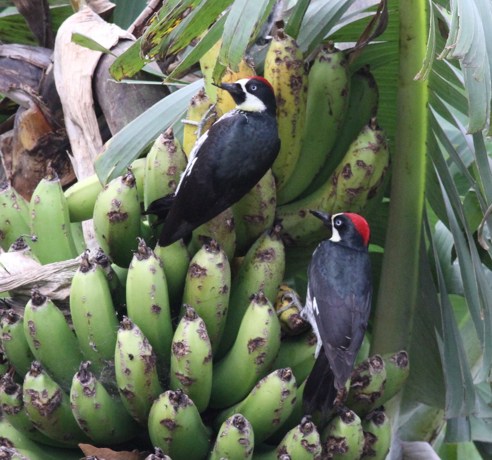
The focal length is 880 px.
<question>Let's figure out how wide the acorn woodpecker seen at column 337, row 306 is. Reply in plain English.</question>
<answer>That'd be about 0.061 metres.</answer>
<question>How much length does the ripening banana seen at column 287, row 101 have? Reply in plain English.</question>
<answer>Best guess, 0.145 metres.</answer>
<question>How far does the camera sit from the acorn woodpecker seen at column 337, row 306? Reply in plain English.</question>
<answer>Its depth is about 0.833 metres.</answer>
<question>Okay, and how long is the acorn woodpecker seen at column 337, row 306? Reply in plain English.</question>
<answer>close to 0.196 metres</answer>
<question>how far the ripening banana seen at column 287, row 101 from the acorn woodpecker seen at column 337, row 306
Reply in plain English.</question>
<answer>0.199 metres or so.</answer>
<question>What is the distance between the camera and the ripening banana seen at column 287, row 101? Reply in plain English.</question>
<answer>It's 0.814 metres away.</answer>
